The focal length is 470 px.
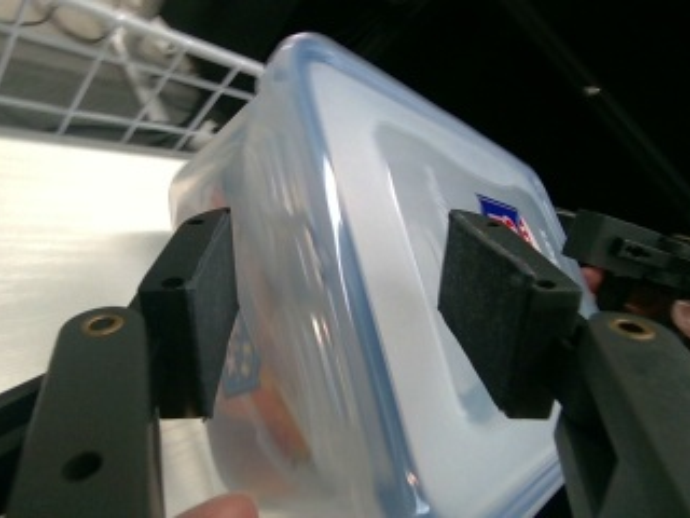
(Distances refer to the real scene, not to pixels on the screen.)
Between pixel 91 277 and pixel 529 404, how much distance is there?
124mm

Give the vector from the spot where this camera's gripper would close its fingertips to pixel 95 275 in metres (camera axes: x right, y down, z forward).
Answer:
(-0.073, 0.010, 0.032)

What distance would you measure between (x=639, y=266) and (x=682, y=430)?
0.215 metres

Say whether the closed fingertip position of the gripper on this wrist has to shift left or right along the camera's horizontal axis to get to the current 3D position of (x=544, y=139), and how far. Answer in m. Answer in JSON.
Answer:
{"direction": "right", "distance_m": 0.478}

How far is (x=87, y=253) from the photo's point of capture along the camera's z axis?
14.1 centimetres

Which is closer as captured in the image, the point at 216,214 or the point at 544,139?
the point at 216,214

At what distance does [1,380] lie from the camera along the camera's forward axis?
0.108 meters

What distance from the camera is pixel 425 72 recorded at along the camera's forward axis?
1303 mm

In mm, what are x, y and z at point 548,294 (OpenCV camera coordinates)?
(31, 5, 75)

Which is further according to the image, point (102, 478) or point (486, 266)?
point (486, 266)

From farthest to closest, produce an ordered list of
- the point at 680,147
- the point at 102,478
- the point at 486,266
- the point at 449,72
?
the point at 449,72 > the point at 680,147 > the point at 486,266 > the point at 102,478

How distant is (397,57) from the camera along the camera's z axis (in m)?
1.327

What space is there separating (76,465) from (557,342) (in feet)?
0.227

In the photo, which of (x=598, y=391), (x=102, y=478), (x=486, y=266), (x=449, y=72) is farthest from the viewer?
(x=449, y=72)

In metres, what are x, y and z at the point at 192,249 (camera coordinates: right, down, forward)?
(-0.028, -0.002, 0.084)

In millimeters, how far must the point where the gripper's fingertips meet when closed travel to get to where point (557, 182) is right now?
1168

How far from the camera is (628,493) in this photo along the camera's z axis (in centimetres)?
5.4

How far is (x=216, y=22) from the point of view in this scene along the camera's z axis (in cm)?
158.9

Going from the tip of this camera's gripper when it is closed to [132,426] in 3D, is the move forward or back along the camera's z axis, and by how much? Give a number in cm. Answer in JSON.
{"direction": "back", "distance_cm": 5.8}

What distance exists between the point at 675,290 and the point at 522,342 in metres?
0.214

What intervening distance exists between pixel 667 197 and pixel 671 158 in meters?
0.084

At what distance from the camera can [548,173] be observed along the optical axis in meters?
1.155

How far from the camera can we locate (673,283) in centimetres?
23.8

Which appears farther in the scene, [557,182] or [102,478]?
[557,182]

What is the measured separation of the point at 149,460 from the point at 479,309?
0.065 m

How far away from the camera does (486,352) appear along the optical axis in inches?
3.50

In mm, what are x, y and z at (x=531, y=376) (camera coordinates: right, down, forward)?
(31, 20, 80)
